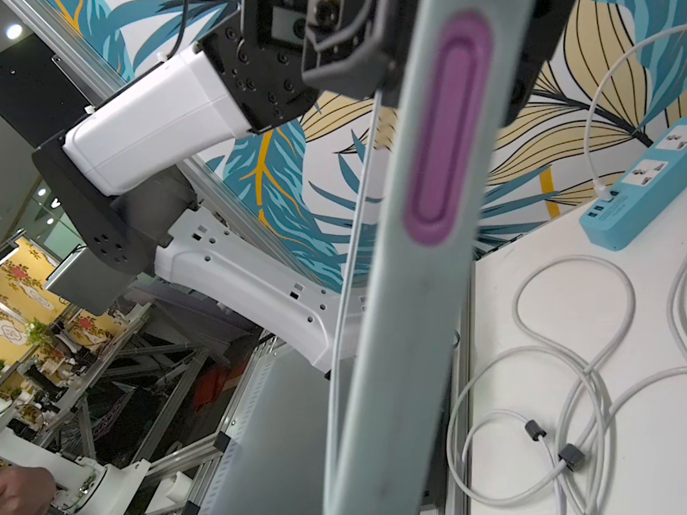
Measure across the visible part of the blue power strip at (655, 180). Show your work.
Actual span ≈ 5.2 cm
Endpoints: (637, 162), (673, 198)
Span in the image = √((673 − 637)² + (198 − 162)²) = 51 px
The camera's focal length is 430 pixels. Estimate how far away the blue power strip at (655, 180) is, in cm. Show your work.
Depth = focal length × actual span ÷ span in the image = 430 × 5.2 ÷ 51 = 43.8 cm
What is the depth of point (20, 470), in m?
0.809
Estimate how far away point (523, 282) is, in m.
0.540
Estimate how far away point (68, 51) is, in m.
0.649
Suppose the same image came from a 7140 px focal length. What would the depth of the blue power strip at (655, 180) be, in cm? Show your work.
Depth = focal length × actual span ÷ span in the image = 7140 × 5.2 ÷ 51 = 728.0 cm
